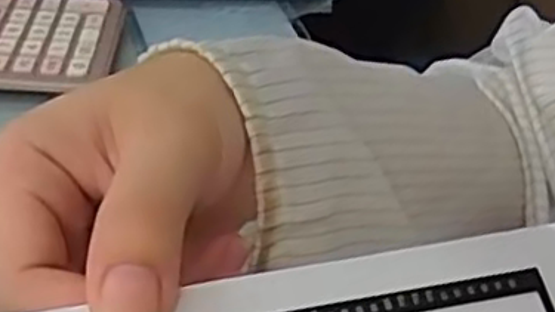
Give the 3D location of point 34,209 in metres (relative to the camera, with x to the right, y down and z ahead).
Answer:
(-0.059, 0.013, 0.220)

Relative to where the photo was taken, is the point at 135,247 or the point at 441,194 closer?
the point at 135,247

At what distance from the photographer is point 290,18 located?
1.947ft

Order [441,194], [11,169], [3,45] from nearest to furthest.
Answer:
1. [11,169]
2. [441,194]
3. [3,45]

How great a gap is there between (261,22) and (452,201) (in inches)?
11.14

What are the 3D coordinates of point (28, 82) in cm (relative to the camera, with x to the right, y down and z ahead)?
(-13.8, -4.1, 49.8)

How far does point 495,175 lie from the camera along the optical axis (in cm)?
36.8

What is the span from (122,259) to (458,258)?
3.18 inches

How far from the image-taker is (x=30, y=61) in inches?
20.01

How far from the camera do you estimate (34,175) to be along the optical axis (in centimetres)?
22.5

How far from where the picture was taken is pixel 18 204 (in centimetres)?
21.9

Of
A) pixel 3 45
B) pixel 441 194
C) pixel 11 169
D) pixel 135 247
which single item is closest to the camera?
pixel 135 247

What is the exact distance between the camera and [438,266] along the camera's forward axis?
0.219 m

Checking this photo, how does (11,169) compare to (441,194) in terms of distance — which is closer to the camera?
(11,169)

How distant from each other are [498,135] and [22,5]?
0.321 m

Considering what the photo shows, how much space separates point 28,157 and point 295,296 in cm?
7.6

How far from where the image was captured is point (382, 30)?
4.454 ft

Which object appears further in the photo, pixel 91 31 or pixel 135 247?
pixel 91 31

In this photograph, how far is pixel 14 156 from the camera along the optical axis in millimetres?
226

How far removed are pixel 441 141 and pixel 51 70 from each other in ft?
0.842

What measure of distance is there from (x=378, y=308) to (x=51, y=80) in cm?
33.3

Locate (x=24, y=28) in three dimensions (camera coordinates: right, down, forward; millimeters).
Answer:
(-152, -76, 538)

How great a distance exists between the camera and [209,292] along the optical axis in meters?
0.210
